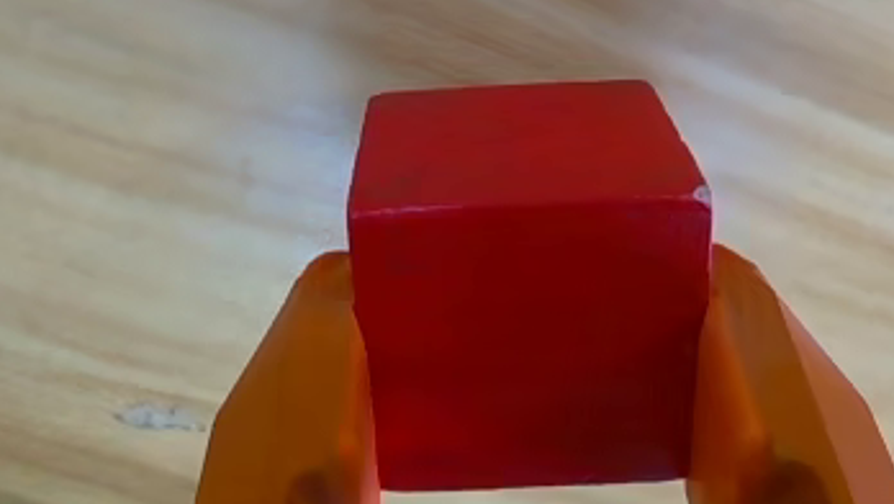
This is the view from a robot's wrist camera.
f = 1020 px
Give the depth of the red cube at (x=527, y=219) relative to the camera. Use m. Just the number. 0.108
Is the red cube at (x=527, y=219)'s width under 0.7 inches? No.
